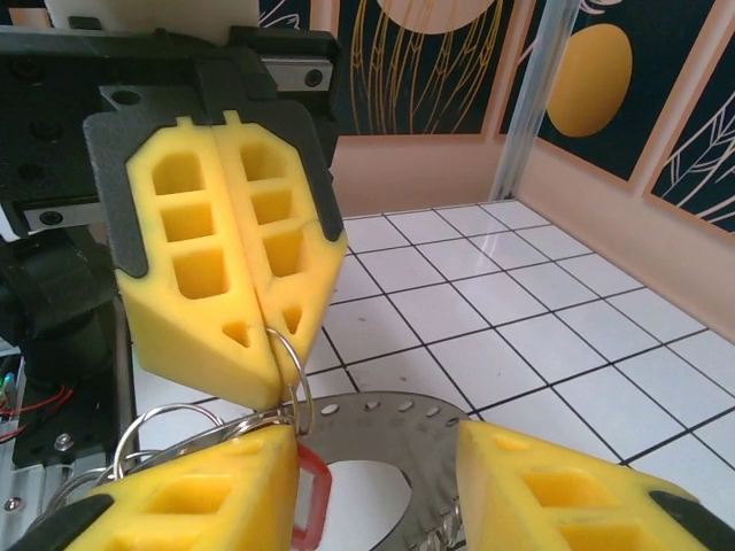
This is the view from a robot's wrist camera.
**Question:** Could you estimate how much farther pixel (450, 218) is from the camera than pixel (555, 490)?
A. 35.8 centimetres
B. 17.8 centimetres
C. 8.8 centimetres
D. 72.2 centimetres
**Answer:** D

